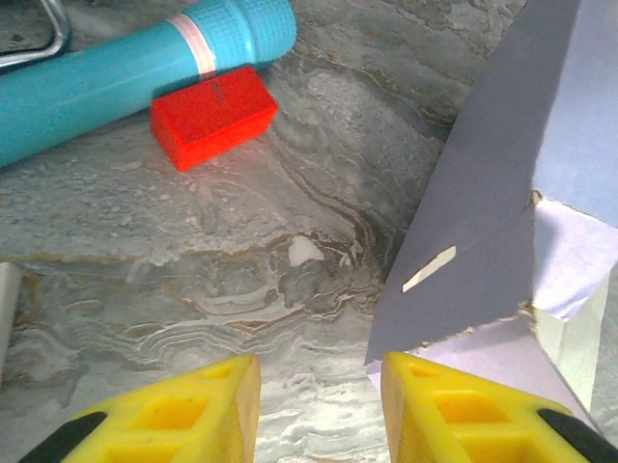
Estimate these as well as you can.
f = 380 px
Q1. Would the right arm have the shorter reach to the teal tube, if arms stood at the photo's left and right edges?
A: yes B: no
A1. B

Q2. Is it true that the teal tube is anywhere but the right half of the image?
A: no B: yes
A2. B

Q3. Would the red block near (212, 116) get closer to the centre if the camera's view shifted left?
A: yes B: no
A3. A

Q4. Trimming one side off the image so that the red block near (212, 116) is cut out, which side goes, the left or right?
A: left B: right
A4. A

